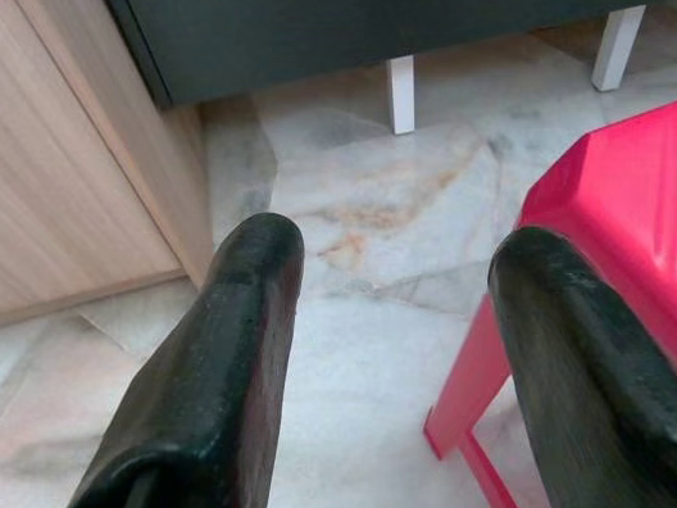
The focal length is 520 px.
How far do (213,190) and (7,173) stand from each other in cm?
40.9

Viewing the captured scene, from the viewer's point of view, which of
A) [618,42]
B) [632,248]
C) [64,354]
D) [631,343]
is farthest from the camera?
[618,42]

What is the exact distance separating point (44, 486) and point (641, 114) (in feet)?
2.409

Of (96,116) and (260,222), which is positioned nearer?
(260,222)

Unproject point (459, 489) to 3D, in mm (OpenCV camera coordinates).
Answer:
(136, 263, 588)

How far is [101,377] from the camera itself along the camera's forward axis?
0.731 m

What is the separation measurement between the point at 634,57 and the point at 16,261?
1.124m

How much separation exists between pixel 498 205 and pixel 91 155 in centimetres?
58.5

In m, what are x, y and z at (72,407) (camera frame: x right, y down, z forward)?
(-0.350, 0.202, 0.711)

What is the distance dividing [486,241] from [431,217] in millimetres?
96

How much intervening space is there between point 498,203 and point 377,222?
0.197 m

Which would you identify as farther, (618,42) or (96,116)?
(618,42)

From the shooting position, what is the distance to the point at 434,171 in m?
0.891

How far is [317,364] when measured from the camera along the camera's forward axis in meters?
0.703

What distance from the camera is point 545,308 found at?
0.251 ft

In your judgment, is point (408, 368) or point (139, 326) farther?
point (139, 326)

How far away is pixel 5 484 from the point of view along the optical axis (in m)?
0.663

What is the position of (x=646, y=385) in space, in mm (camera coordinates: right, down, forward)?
(36, 15, 60)

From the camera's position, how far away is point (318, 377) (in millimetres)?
692

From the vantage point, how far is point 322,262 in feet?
2.637

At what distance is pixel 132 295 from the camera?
80.2 cm

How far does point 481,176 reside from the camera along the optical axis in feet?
2.852

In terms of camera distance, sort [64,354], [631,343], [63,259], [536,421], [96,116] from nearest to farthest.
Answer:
[631,343], [536,421], [96,116], [63,259], [64,354]
